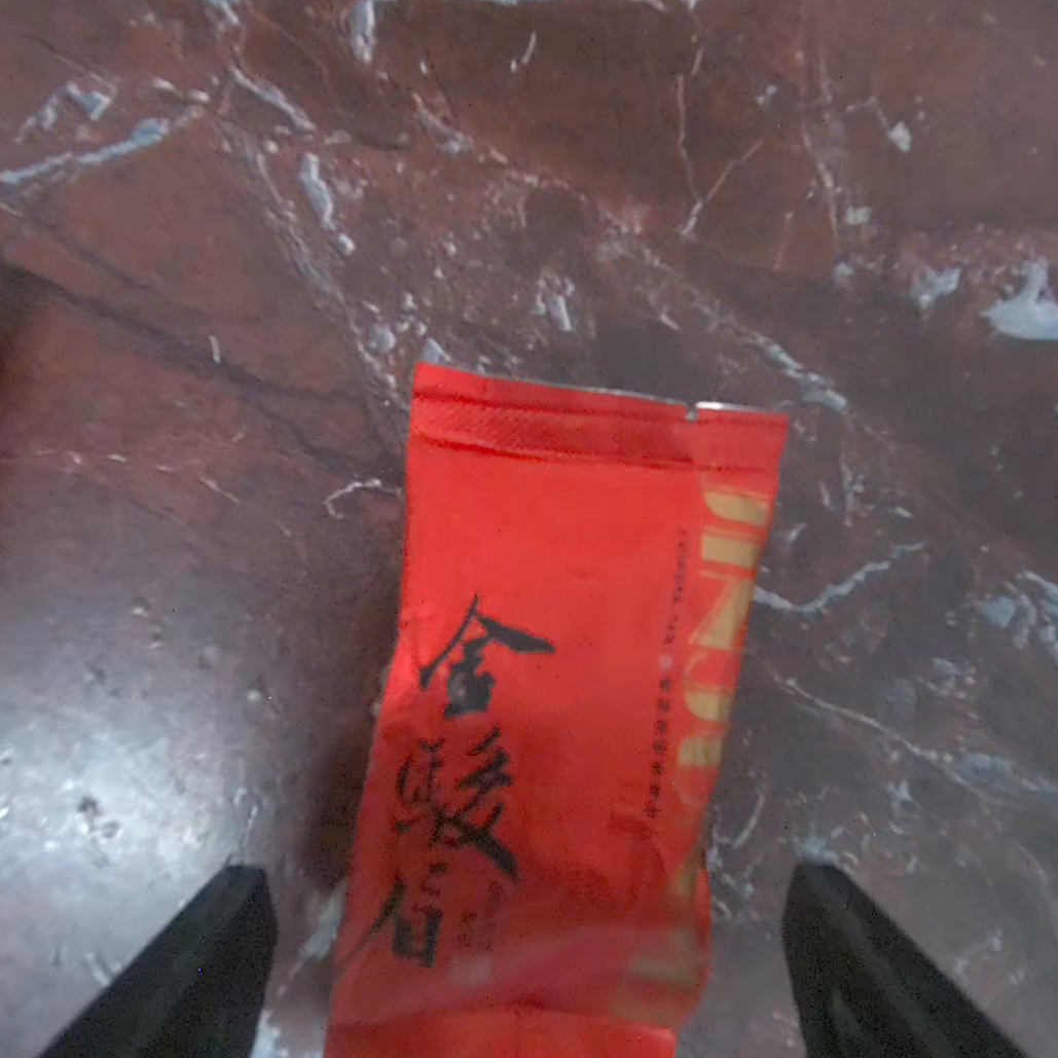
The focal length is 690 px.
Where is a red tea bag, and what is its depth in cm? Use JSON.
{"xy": [518, 508], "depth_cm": 9.2}
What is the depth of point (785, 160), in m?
0.123
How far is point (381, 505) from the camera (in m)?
0.114
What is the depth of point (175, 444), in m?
0.110
